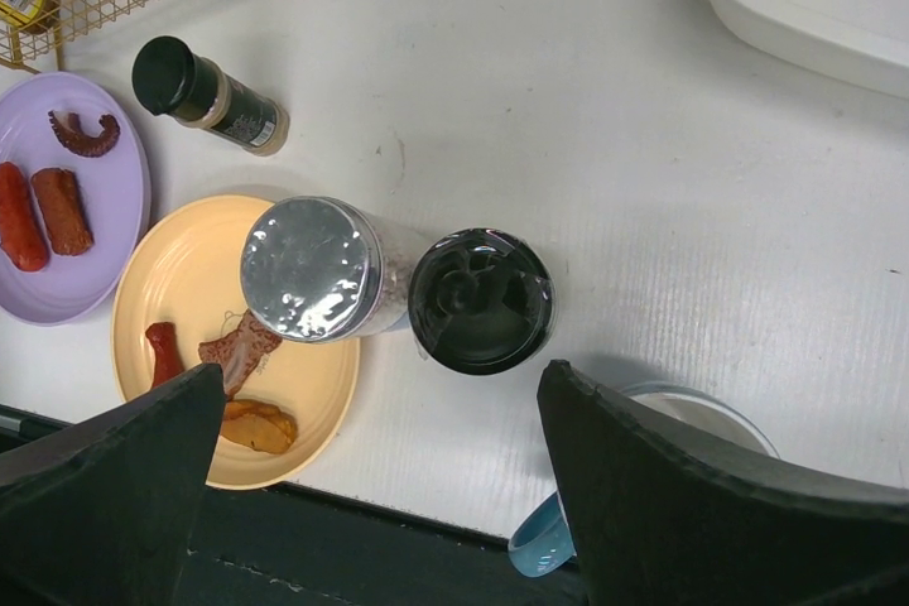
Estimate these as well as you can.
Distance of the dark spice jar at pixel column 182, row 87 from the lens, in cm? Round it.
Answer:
29 cm.
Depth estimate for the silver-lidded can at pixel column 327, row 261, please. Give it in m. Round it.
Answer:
0.21 m.
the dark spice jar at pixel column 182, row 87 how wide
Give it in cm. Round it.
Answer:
4 cm.
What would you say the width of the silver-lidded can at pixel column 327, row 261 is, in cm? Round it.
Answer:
7 cm.
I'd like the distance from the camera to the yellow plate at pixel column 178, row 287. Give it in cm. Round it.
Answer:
41 cm.
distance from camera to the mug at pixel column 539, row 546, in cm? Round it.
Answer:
24 cm.
